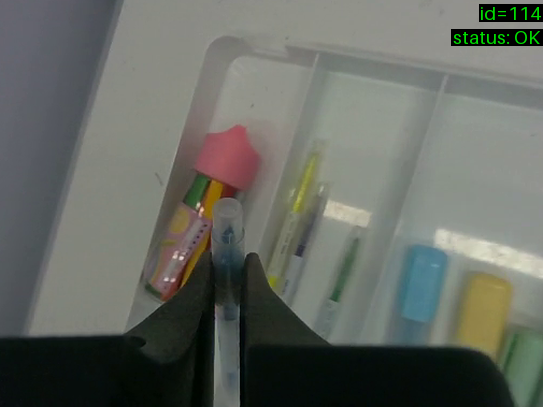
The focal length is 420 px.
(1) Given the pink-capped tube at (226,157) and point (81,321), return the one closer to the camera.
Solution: pink-capped tube at (226,157)
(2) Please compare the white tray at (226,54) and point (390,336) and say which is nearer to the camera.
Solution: point (390,336)
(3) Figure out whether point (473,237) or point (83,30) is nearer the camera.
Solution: point (473,237)
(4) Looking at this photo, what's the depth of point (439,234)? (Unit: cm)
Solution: 27.2
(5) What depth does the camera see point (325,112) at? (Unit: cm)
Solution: 30.3
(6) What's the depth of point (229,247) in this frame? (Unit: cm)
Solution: 13.4
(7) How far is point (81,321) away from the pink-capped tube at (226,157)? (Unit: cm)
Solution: 20.9
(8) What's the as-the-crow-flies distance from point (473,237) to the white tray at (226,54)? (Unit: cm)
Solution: 21.6
